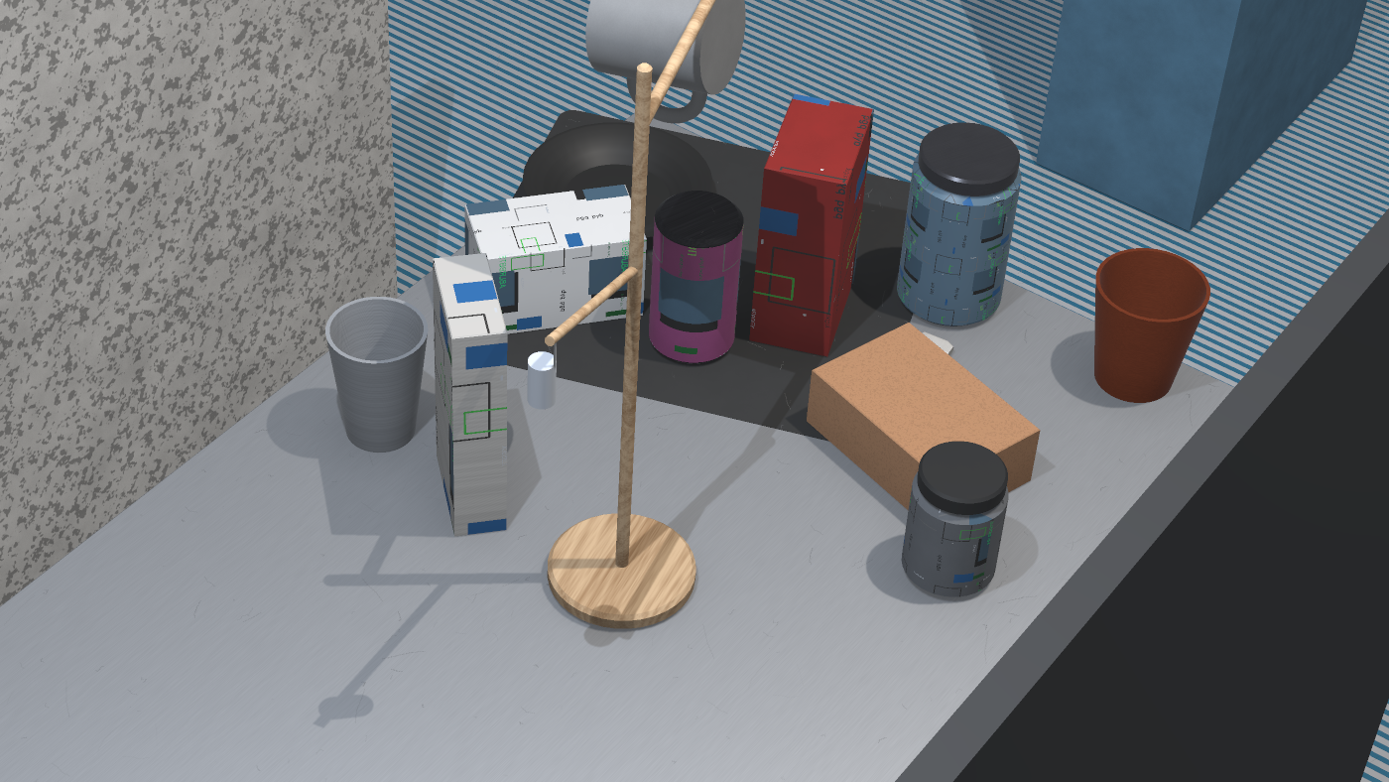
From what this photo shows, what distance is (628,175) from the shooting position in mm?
2184

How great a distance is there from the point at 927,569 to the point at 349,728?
1.348 ft

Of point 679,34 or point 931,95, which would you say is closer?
point 679,34

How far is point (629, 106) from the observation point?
3.437 m

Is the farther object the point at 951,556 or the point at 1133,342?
the point at 1133,342

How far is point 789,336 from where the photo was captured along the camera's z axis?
203.1 cm

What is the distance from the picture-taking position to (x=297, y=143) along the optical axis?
2.379 meters

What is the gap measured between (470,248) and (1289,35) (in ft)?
5.217

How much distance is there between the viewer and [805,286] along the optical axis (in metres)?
1.995

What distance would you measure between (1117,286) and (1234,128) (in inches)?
52.03

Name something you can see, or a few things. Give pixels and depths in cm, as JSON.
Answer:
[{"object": "box", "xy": [913, 411], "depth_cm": 191.7}, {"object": "cup", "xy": [378, 369], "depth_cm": 186.5}]

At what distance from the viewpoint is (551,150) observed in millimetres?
2180

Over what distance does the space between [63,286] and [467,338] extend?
1.887ft

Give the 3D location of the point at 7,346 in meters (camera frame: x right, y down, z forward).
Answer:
(-0.560, -0.036, 2.162)

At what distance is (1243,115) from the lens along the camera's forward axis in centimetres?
327.6

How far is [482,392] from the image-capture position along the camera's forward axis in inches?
70.35

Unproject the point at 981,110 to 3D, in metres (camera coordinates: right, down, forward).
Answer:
(0.375, -0.366, 3.470)

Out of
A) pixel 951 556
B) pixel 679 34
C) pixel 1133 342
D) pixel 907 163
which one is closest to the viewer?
pixel 679 34
